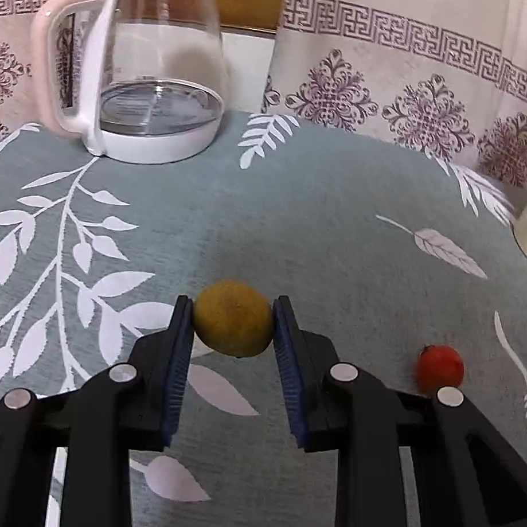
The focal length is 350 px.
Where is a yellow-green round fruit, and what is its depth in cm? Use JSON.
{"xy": [232, 318], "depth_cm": 11.1}
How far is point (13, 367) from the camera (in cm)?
14.3
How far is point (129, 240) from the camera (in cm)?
23.0
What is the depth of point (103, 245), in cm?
22.2
